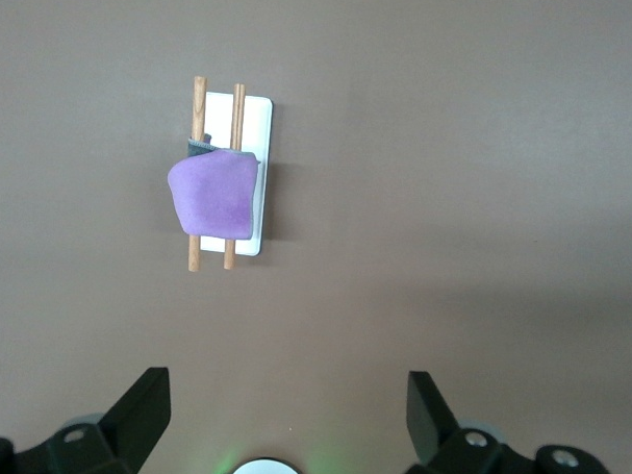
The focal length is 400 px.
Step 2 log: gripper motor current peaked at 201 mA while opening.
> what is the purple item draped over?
wooden rods on a white base
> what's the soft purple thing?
a folded cloth
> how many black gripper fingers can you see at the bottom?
There are two black gripper fingers.
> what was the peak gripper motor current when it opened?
It peaked at 201 mA.
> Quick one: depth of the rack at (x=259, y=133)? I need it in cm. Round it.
61 cm.
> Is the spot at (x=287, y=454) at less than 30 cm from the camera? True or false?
False.
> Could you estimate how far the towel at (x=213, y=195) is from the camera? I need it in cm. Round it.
50 cm.
